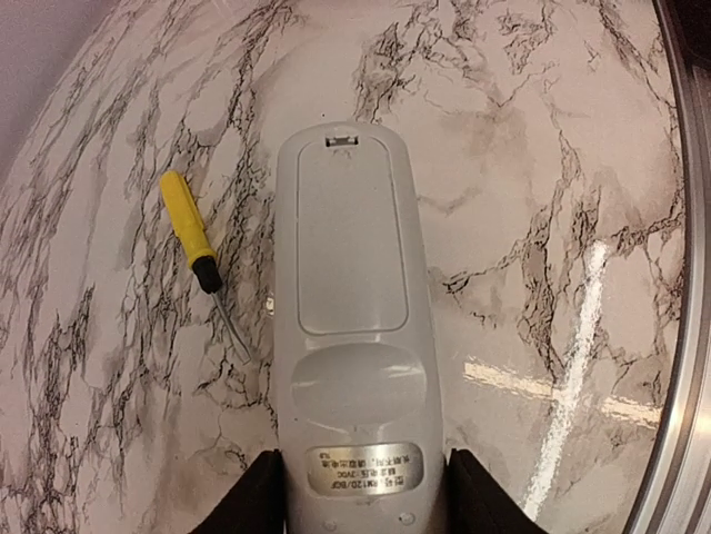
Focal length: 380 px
<question>What is the Euclidean distance between the spot at pixel [513, 207] and the spot at pixel [299, 287] (centimeters)?</question>
<answer>13.9 centimetres.</answer>
<question>Tell me the distance between the spot at pixel [72, 72] and the spot at pixel [314, 442]. Report lengths in centimeters.</question>
<answer>57.8 centimetres.</answer>
<question>Camera-to-spot at pixel [299, 287] range (centimeters)?</question>
<answer>9.4 centimetres.</answer>
<question>Along the optical axis, what's the offset from the spot at pixel [513, 207] to the spot at pixel [366, 94] (centimeters)?</question>
<answer>4.0 centimetres.</answer>
<question>I want to know how far the spot at pixel [314, 442] is from the camera. Report lengths in centimeters.</question>
<answer>8.1 centimetres.</answer>
